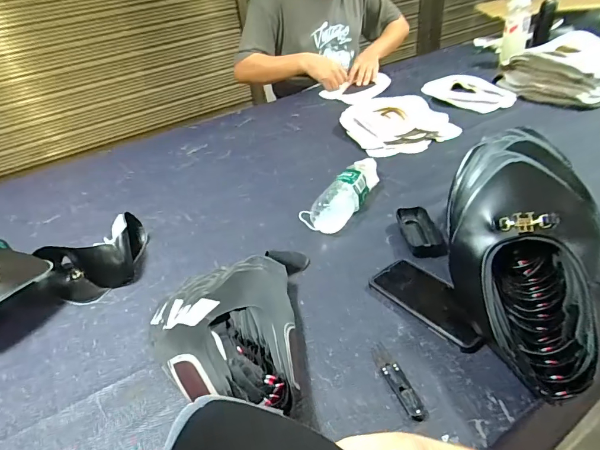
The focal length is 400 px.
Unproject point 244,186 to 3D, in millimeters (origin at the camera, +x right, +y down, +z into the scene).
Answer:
(-118, -82, 862)

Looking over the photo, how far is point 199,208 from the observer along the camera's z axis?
2.626ft

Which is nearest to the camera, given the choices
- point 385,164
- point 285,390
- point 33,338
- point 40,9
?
point 285,390

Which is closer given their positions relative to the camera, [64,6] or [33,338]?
[33,338]

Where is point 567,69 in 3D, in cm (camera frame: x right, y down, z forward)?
(68.3, -39.6, 102.4)

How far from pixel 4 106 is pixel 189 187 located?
155.9 cm

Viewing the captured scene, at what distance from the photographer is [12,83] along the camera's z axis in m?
1.85

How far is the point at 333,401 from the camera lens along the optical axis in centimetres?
44.0

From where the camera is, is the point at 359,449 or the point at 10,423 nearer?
the point at 359,449

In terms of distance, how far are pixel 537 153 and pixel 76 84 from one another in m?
2.07

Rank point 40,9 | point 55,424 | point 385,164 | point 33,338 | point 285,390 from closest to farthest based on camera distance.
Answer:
point 285,390 → point 55,424 → point 33,338 → point 385,164 → point 40,9

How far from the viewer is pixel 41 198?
86.8cm

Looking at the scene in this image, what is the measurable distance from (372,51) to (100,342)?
1204mm

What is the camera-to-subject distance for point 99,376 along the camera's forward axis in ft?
1.63

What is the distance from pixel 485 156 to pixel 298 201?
36.0cm

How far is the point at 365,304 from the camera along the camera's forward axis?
55.1 centimetres

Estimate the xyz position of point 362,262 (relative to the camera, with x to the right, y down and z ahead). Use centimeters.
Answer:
(9.7, 5.8, 62.7)

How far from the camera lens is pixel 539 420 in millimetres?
651

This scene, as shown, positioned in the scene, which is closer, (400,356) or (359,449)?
(359,449)

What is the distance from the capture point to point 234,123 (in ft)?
3.70

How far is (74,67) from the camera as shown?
194.5cm

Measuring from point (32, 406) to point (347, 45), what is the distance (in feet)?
4.38

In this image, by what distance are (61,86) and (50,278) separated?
5.334 ft
